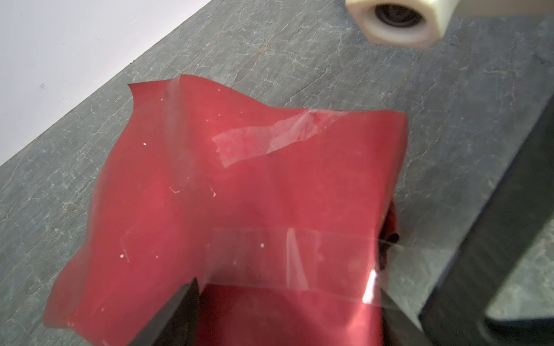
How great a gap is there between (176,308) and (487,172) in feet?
0.65

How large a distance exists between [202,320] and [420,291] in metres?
0.12

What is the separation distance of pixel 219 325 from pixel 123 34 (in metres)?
0.47

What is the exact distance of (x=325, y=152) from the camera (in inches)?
4.10

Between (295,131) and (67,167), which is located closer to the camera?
(295,131)

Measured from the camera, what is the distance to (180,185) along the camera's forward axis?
0.406 ft

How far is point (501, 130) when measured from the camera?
16.9 cm

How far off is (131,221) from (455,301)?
14.0 cm

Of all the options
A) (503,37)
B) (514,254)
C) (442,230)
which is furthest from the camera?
(503,37)

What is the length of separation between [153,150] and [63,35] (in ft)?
1.23

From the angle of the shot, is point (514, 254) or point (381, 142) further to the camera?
point (381, 142)

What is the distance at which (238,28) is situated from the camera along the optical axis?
1.127ft

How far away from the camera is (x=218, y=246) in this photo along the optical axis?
102 millimetres

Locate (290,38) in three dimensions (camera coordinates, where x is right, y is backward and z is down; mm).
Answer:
(17, -293, -159)

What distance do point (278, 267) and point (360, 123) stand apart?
6.7 cm

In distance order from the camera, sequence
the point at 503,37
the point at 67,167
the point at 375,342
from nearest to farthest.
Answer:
1. the point at 375,342
2. the point at 503,37
3. the point at 67,167

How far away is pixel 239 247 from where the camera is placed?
0.10 m

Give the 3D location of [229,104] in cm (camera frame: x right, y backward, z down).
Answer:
(-2.5, -12.6, -3.5)

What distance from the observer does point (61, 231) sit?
0.856ft

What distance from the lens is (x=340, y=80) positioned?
0.777 ft

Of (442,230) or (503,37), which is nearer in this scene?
(442,230)

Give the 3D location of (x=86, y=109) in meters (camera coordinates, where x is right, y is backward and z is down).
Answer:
(-0.304, -0.371, -0.096)

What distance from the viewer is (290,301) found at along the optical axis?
0.262 ft
